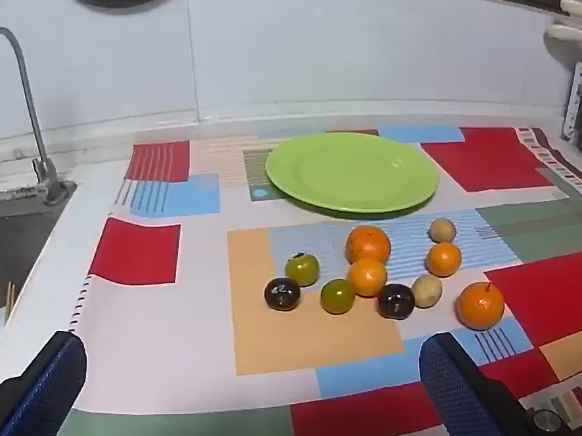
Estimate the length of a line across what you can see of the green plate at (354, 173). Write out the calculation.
True span: about 22.1 cm
Edge pixels: (265, 167), (439, 178)
Span in pixels = sqrt((439 - 265)^2 + (178 - 167)^2) = 174 px
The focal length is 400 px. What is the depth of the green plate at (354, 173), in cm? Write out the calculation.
Depth = focal length * true span / span in pixels = 400 * 22.1 / 174 = 50.8 cm
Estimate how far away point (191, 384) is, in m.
0.27
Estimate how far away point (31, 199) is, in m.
0.54
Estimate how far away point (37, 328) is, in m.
0.31
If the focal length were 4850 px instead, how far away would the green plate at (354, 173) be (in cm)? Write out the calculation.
Depth = focal length * true span / span in pixels = 4850 * 22.1 / 174 = 616.0 cm
